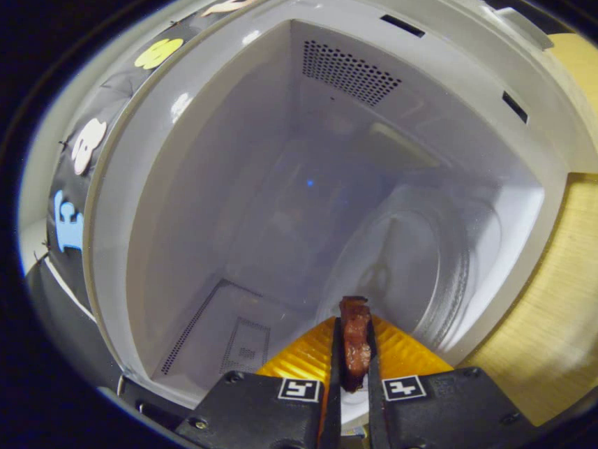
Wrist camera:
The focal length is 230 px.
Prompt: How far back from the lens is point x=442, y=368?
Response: 0.060 meters

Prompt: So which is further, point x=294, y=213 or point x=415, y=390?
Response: Point x=294, y=213

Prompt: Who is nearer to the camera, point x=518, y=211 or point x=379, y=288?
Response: Point x=518, y=211

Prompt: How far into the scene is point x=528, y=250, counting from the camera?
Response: 0.086 meters

